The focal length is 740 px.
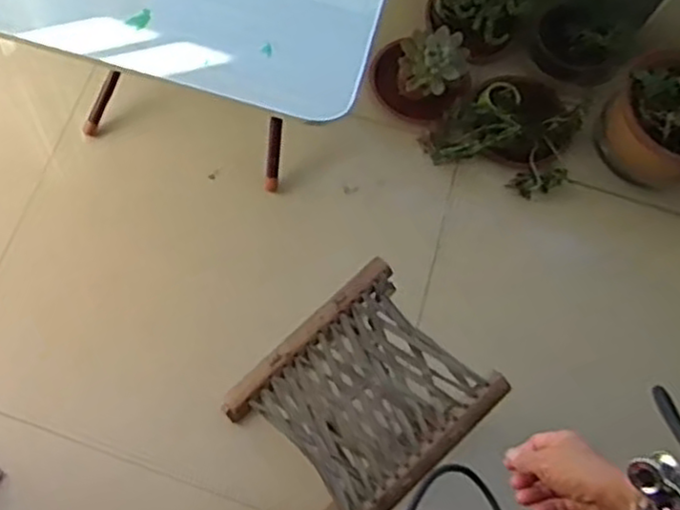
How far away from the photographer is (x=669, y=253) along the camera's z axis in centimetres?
166.8

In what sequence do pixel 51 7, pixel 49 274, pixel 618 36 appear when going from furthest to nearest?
pixel 618 36 > pixel 49 274 > pixel 51 7

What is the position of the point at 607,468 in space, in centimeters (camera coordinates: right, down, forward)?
(21.5, 17.3, 67.1)

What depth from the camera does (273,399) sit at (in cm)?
108.2

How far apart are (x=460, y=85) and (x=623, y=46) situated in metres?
0.34

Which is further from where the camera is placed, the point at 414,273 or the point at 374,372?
the point at 414,273

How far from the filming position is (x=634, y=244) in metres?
1.65

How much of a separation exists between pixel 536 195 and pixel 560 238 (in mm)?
102

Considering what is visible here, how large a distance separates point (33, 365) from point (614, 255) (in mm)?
1202

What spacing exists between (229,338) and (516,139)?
712mm

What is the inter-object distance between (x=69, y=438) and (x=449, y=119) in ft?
3.25

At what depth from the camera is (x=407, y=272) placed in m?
1.60

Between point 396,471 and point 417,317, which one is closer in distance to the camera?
point 396,471

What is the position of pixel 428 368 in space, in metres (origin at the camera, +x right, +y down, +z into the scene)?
(0.124, 0.165, 1.151)

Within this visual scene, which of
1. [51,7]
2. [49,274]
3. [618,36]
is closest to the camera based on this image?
[51,7]

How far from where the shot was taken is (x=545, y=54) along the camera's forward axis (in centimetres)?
171.3

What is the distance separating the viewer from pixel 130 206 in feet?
4.98

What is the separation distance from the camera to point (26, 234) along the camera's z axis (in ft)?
4.77

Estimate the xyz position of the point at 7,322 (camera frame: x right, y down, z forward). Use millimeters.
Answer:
(-661, 135, 1390)

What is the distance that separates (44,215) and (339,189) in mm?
626

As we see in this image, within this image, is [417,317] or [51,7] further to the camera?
[417,317]

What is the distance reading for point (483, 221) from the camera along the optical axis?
1635 mm

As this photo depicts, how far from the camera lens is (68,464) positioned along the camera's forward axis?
4.252 feet
